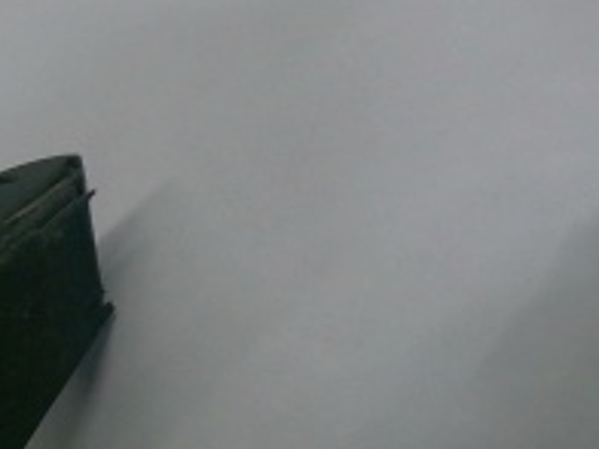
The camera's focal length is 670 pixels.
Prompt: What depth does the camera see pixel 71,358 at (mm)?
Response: 84 mm

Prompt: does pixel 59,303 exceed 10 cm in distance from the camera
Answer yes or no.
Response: No

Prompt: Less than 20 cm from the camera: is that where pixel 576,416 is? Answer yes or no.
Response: Yes

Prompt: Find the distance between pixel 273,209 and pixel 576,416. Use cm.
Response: 5.4 cm

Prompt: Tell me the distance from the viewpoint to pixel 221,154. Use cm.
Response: 10.9 cm

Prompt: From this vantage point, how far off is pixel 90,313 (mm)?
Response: 92 mm

